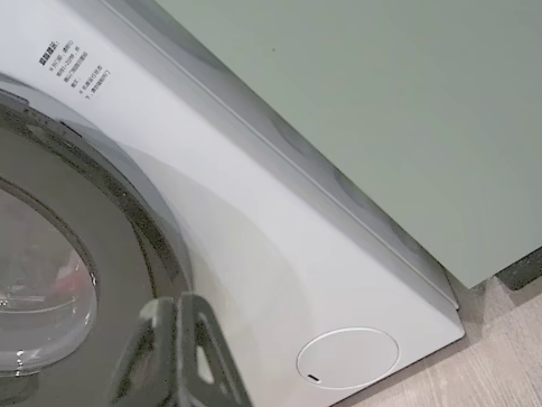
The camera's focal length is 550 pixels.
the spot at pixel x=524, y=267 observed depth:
0.613m
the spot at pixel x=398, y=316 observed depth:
0.596m
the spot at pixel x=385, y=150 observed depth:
0.475m
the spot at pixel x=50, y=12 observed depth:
0.363m
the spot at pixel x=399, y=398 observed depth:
0.663m
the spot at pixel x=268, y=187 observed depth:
0.475m
